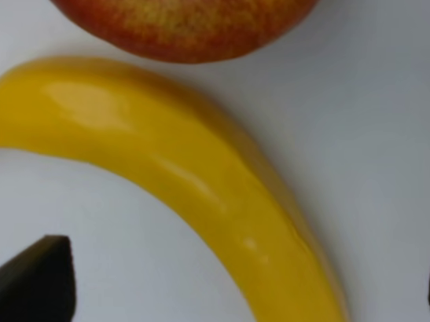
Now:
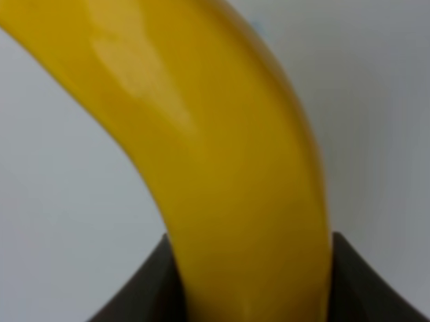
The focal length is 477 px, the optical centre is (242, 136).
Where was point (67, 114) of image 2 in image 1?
out of view
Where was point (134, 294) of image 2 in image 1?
on the gripper
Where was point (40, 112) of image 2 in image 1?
out of view
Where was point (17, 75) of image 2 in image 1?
out of view
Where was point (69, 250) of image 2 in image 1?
out of view
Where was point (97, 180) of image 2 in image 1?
out of view
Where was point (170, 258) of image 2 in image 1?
on the gripper
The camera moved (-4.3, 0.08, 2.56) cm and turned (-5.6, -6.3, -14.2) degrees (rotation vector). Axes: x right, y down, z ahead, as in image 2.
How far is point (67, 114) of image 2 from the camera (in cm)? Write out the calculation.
Match in image 1: out of view, so can't triangulate
Estimated depth ≈ 18.7 cm
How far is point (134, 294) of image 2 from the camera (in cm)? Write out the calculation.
Match in image 1: it moves with the camera, so can't triangulate
Estimated depth ≈ 8.3 cm
